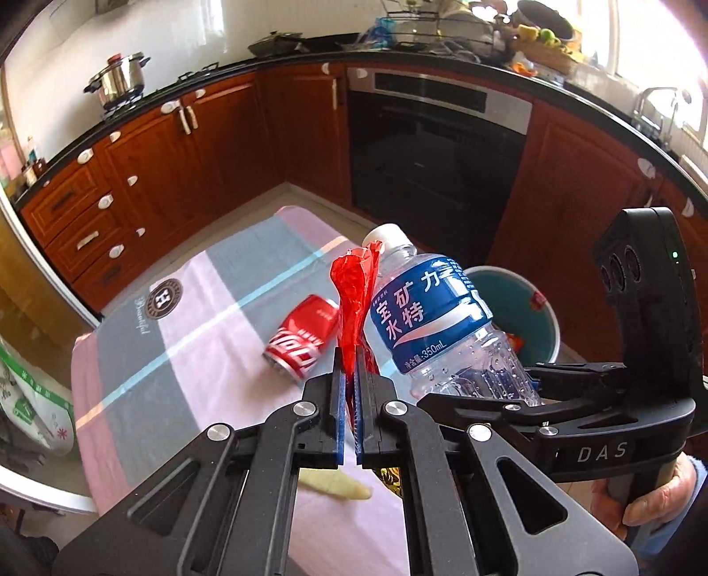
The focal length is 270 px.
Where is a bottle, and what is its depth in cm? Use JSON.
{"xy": [429, 313], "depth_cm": 13.5}
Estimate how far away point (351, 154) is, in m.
0.947
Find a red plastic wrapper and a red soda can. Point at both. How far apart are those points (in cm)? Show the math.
Red plastic wrapper: at (355, 270), depth ≈ 11.7 cm
Red soda can: at (303, 335), depth ≈ 28.8 cm
Difference in the image plane ≈ 7.6 cm
Depth difference = 28.8 - 11.7 = 17.1 cm
Total distance = sqrt(difference in the image plane^2 + depth difference^2) = sqrt(7.6^2 + 17.1^2) = 18.7 cm
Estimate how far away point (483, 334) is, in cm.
13.0
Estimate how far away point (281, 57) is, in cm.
83.2
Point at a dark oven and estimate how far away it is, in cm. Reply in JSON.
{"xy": [436, 146], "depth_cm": 68.1}
